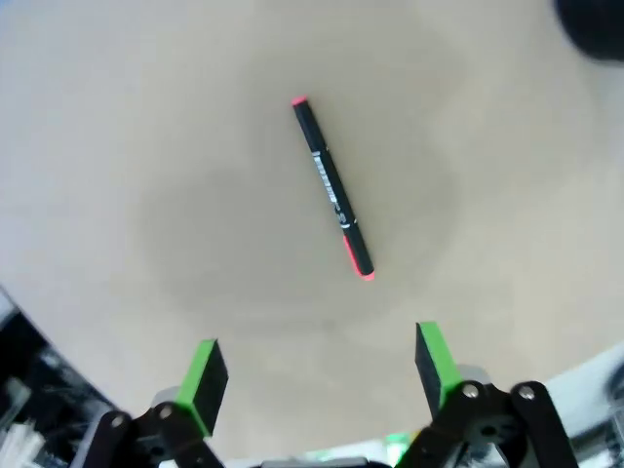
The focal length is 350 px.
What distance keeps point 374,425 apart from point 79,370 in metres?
0.382

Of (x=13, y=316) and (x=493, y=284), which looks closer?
(x=493, y=284)

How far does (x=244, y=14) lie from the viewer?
17.4 cm

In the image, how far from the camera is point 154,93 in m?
0.200

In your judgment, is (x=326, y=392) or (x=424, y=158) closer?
(x=424, y=158)

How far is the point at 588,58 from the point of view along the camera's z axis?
0.163 meters

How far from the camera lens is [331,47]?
0.183 m

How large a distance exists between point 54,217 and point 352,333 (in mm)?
283

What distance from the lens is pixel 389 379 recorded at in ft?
1.064

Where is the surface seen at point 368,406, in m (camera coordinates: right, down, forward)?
(0.057, 0.177, 0.350)

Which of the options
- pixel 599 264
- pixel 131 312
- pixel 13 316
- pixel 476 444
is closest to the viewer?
pixel 476 444

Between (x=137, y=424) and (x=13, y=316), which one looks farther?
(x=13, y=316)

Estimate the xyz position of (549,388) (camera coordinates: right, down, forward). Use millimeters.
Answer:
(454, 286, 539)

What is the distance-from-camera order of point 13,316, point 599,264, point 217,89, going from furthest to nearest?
point 13,316 → point 599,264 → point 217,89

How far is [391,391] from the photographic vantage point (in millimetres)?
334

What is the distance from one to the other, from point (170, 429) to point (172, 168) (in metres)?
0.180

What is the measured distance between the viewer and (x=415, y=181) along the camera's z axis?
0.728 feet

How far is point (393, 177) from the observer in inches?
8.74

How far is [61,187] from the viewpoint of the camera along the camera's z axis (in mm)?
238

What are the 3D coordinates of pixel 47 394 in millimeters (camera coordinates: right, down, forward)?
(-1818, 1044, 1751)

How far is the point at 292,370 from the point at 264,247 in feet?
0.459

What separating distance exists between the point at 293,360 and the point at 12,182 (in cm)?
31.7

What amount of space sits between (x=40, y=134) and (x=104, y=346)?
0.237 metres
